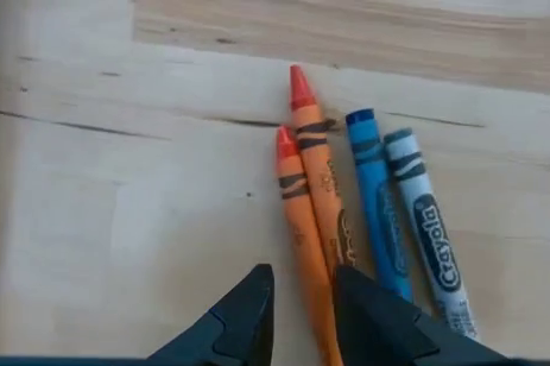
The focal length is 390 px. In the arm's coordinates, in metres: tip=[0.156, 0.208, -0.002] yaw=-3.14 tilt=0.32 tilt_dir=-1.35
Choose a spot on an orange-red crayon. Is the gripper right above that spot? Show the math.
Orange-red crayon: pixel (291, 178)
Where the gripper would land: (307, 282)
Gap right in the image ~ -0.005 m
Gap up in the image ~ 0.030 m
Image right, in the arm's axes = (cos(yaw), sin(yaw)) = (cos(-3.14), sin(-3.14)) = (-1.000, -0.002)
Image up, in the arm's axes = (-sin(yaw), cos(yaw)) = (0.002, -1.000)
Move = gap right * image right + gap up * image up = -0.005 * (-1.000, -0.002) + 0.030 * (0.002, -1.000) = (0.005, -0.030) m
Goal = tip + move = (0.156, 0.208) + (0.005, -0.030) = (0.161, 0.178) m
Length of the move = sqrt(0.005**2 + (-0.030)**2) = 0.030 m
Lined up (within 0.02 m)? 0.030 >= 0.02, so no
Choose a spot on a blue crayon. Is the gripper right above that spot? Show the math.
Blue crayon: pixel (379, 203)
Where the gripper would land: (307, 282)
Gap right in the image ~ 0.020 m
Gap up in the image ~ 0.023 m
Image right, in the arm's axes = (cos(yaw), sin(yaw)) = (cos(-3.14), sin(-3.14)) = (-1.000, -0.002)
Image up, in the arm's axes = (-sin(yaw), cos(yaw)) = (0.002, -1.000)
Move = gap right * image right + gap up * image up = 0.020 * (-1.000, -0.002) + 0.023 * (0.002, -1.000) = (-0.020, -0.023) m
Goal = tip + move = (0.156, 0.208) + (-0.020, -0.023) = (0.136, 0.185) m
Length of the move = sqrt((-0.020)**2 + (-0.023)**2) = 0.030 m
Lined up (within 0.02 m)? 0.030 >= 0.02, so no
